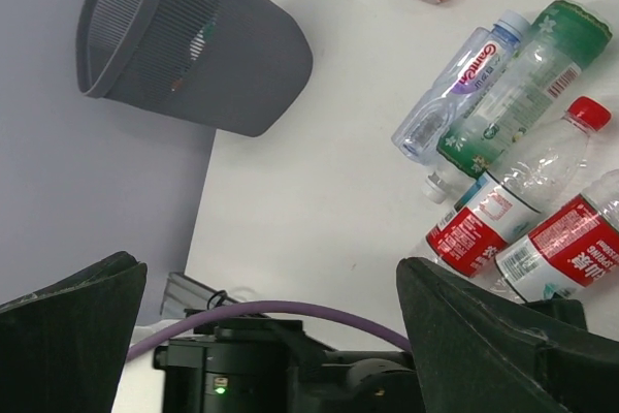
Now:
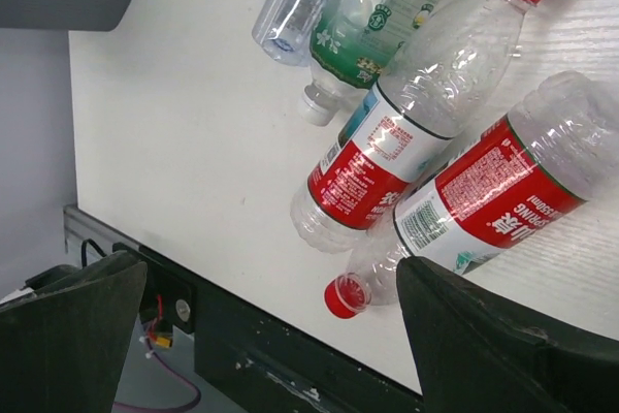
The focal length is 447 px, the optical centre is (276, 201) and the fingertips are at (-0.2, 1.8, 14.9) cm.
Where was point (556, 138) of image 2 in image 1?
[616, 206]
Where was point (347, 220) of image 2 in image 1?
[456, 265]
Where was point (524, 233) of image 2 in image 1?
[595, 271]
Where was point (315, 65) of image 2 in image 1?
[438, 161]
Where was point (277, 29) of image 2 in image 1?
[408, 140]
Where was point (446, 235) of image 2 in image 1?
[536, 269]
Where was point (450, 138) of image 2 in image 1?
[538, 212]
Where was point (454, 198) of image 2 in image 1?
[543, 243]
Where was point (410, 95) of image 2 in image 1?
[511, 178]
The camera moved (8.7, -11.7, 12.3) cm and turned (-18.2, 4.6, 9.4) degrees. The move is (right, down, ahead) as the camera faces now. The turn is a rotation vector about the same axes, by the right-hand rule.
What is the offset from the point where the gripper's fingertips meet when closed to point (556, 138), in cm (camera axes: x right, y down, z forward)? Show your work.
Match in image 1: (616, 206)
Lens distortion: small
With the camera's turn undone = (616, 206) rotated by (18.2, -4.6, -9.4) degrees = (567, 9)
Parallax in y = 9 - 138 = -129 px
Pixels from centre = 9 - 201 = -192 px
Depth = (focal length * move down - pixels from centre * move ahead) / parallax = (447 * (-11.7) - (-192) * 12.3) / (-129) = (-5229.9 - (-2361.6)) / (-129) = -2868.3 / (-129) = 22.2 cm
Right of the camera ~ 14.1 cm
Down from the camera ~ -3.1 cm
From the fingertips = (right, down, depth) - fingertips = (14.1, -3.1, 22.2) - (-0.2, 1.8, 14.9) = (14.3, -4.9, 7.3) cm
Would closing now pinch that exact spot? no
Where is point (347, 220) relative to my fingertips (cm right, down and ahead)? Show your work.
Match in image 1: (456, 265)
Lens distortion: small
With the camera's turn undone = (456, 265) rotated by (18.2, -4.6, -9.4) degrees = (414, 95)
Parallax in y = 95 - 220 = -125 px
Pixels from centre = 95 - 201 = -106 px
Depth = (focal length * move down - pixels from centre * move ahead) / parallax = (447 * (-11.7) - (-106) * 12.3) / (-125) = (-5229.9 - (-1303.8)) / (-125) = -3926.1 / (-125) = 31.4 cm
Right of the camera = (x - centre x) * depth / focal length = (347 - 276) * 31.4 / 447 = 5.0 cm
Down from the camera = (y - centre y) * depth / focal length = (220 - 201) * 31.4 / 447 = 1.3 cm
From the fingertips = (right, down, depth) - fingertips = (5.0, 1.3, 31.4) - (-0.2, 1.8, 14.9) = (5.2, -0.5, 16.5) cm
Would closing now pinch that exact spot? no
